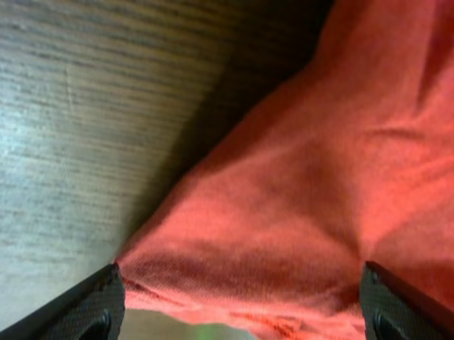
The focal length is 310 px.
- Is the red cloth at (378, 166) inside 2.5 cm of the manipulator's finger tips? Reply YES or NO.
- NO.
